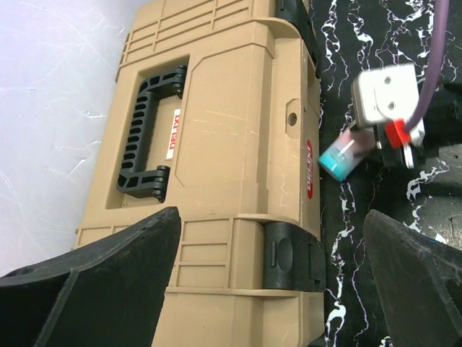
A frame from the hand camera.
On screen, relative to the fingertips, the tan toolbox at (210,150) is higher.
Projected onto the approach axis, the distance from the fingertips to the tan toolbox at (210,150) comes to 11 cm.
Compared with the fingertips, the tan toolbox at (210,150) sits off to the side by 6 cm to the left.
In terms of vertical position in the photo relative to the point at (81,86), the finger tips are further down.
